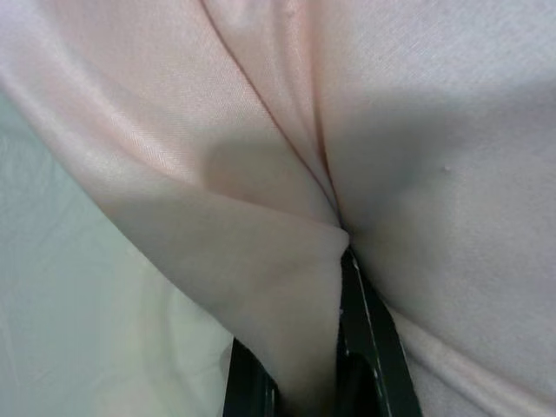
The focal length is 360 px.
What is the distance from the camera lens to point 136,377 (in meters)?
0.252

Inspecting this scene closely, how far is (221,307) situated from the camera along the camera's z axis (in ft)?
0.204

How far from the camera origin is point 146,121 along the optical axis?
0.075 m

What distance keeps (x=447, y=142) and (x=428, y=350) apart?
0.042 metres

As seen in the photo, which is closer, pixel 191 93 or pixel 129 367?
pixel 191 93

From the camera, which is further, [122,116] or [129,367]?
[129,367]

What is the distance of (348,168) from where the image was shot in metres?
0.077

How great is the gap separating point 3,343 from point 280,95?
13.93 inches

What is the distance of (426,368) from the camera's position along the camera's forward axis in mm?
73

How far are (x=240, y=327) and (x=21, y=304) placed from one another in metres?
0.327

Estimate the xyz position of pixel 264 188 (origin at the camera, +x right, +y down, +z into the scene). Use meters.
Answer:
(-0.004, -0.004, 0.074)

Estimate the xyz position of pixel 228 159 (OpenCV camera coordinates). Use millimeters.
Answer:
(-11, -10, 75)

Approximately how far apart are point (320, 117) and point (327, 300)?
0.122 feet

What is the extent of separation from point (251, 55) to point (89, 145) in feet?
0.128

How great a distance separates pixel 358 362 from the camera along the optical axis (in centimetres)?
6.0

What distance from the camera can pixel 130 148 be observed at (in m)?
0.072

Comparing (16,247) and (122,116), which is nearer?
(122,116)

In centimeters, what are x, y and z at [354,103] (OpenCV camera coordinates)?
(1.4, -2.0, 6.8)

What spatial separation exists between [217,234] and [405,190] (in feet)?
0.123

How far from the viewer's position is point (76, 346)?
27.3 cm

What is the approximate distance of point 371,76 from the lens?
0.212ft
